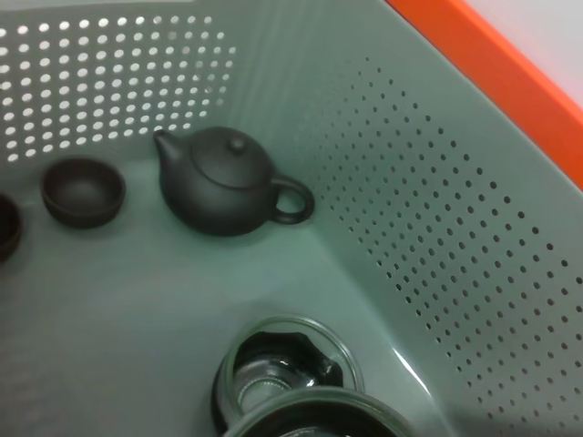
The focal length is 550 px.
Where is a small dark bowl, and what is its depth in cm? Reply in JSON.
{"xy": [84, 188], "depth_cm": 34.0}
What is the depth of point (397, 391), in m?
0.347
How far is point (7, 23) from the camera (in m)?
0.262
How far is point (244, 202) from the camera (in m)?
0.353
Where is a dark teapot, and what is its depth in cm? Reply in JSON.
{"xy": [221, 184], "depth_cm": 34.5}
